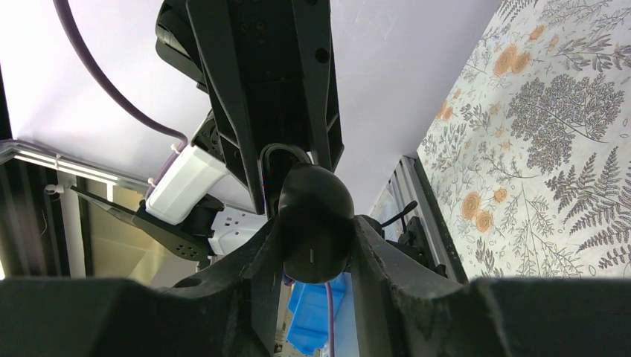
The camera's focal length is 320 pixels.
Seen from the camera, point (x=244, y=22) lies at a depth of 0.186 metres.
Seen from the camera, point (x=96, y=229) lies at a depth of 3.089 metres.
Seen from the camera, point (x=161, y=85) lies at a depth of 0.691 metres.
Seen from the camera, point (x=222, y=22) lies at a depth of 0.171 metres.
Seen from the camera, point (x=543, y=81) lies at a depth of 0.376 metres.
